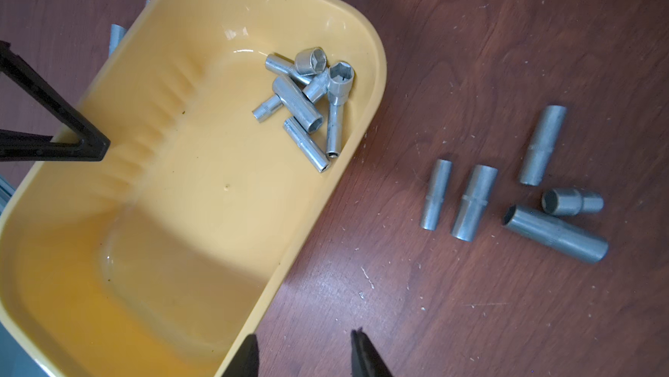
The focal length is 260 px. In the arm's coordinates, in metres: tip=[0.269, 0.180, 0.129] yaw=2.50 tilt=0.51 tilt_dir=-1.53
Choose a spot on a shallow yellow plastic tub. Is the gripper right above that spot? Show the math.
Shallow yellow plastic tub: at (146, 246)
Going straight down, the gripper lands at: (361, 262)
Error right in the picture ≈ -0.193 m
Error up in the picture ≈ 0.003 m
Picture right, in the arm's axes = (cos(yaw), sin(yaw)) = (cos(2.50), sin(2.50)) = (-0.801, 0.598)
Picture up, in the arm's axes = (-sin(yaw), cos(yaw)) = (-0.598, -0.801)
Move = error right * picture right + error up * picture up = -0.193 * (-0.801, 0.598) + 0.003 * (-0.598, -0.801) = (0.153, -0.118) m
Target = tip + move = (0.269, 0.180) + (0.153, -0.118) = (0.422, 0.062) m
Length of the move = sqrt(0.153^2 + (-0.118)^2) = 0.193 m
Lined up (within 0.02 m)? 0.193 >= 0.02, so no
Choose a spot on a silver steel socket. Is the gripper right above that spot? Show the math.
Silver steel socket: at (443, 165)
Going straight down, the gripper lands at: (361, 262)
Error right in the picture ≈ 0.055 m
Error up in the picture ≈ 0.071 m
Picture right, in the arm's axes = (cos(yaw), sin(yaw)) = (cos(2.50), sin(2.50)) = (-0.801, 0.598)
Picture up, in the arm's axes = (-sin(yaw), cos(yaw)) = (-0.598, -0.801)
Move = error right * picture right + error up * picture up = 0.055 * (-0.801, 0.598) + 0.071 * (-0.598, -0.801) = (-0.087, -0.024) m
Target = tip + move = (0.269, 0.180) + (-0.087, -0.024) = (0.182, 0.156) m
Length of the move = sqrt((-0.087)^2 + (-0.024)^2) = 0.090 m
Lined up (within 0.02 m)? 0.090 >= 0.02, so no
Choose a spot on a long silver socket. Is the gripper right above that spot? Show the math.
Long silver socket: at (542, 227)
Going straight down, the gripper lands at: (361, 262)
Error right in the picture ≈ 0.109 m
Error up in the picture ≈ 0.036 m
Picture right, in the arm's axes = (cos(yaw), sin(yaw)) = (cos(2.50), sin(2.50)) = (-0.801, 0.598)
Picture up, in the arm's axes = (-sin(yaw), cos(yaw)) = (-0.598, -0.801)
Move = error right * picture right + error up * picture up = 0.109 * (-0.801, 0.598) + 0.036 * (-0.598, -0.801) = (-0.109, 0.036) m
Target = tip + move = (0.269, 0.180) + (-0.109, 0.036) = (0.160, 0.216) m
Length of the move = sqrt((-0.109)^2 + 0.036^2) = 0.115 m
Lined up (within 0.02 m)? 0.115 >= 0.02, so no
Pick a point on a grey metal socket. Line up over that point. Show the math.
Grey metal socket: at (544, 137)
Going straight down, the gripper lands at: (361, 262)
Error right in the picture ≈ 0.110 m
Error up in the picture ≈ 0.086 m
Picture right, in the arm's axes = (cos(yaw), sin(yaw)) = (cos(2.50), sin(2.50)) = (-0.801, 0.598)
Picture up, in the arm's axes = (-sin(yaw), cos(yaw)) = (-0.598, -0.801)
Move = error right * picture right + error up * picture up = 0.110 * (-0.801, 0.598) + 0.086 * (-0.598, -0.801) = (-0.140, -0.003) m
Target = tip + move = (0.269, 0.180) + (-0.140, -0.003) = (0.129, 0.177) m
Length of the move = sqrt((-0.140)^2 + (-0.003)^2) = 0.140 m
Lined up before moving (within 0.02 m)? 0.140 >= 0.02, so no
